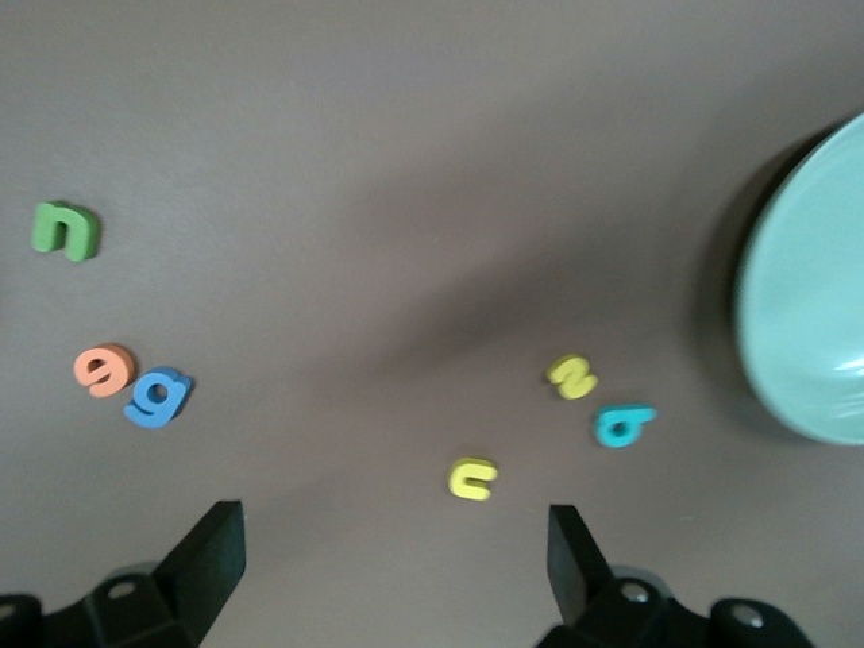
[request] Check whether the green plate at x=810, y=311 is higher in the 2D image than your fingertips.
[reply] yes
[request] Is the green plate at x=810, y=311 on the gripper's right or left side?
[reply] right
